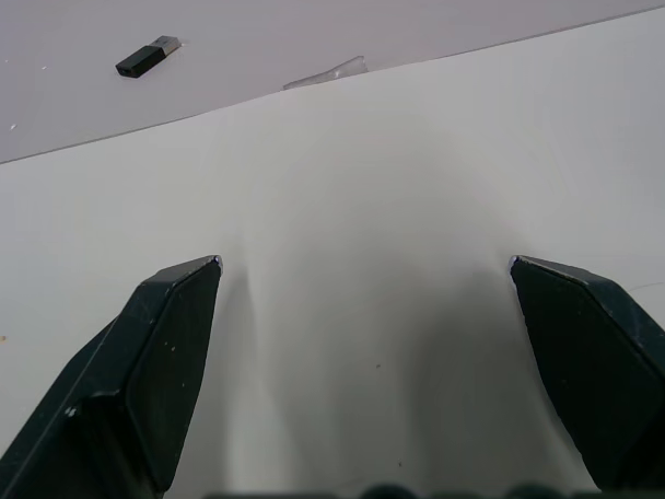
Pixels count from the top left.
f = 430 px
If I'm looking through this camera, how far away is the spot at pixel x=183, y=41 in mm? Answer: 229mm
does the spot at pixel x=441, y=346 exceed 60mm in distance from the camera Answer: yes
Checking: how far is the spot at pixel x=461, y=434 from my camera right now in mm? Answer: 88mm
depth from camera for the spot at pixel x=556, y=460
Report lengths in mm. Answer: 83mm
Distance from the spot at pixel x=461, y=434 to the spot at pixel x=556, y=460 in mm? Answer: 18mm
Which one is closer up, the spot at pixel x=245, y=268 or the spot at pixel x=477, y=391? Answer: the spot at pixel x=477, y=391
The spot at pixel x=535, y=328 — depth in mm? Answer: 94mm
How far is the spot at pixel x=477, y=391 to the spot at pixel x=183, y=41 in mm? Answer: 226mm
